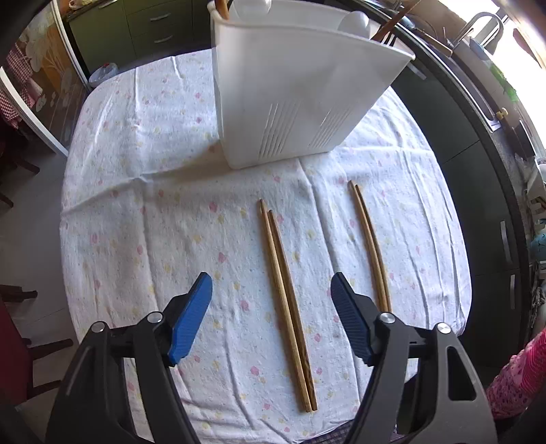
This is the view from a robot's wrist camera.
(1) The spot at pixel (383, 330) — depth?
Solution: 65 millimeters
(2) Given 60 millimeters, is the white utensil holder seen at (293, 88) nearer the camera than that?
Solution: No
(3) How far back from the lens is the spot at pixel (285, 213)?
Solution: 214 millimeters
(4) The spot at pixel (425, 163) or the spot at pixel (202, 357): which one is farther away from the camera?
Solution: The spot at pixel (425, 163)
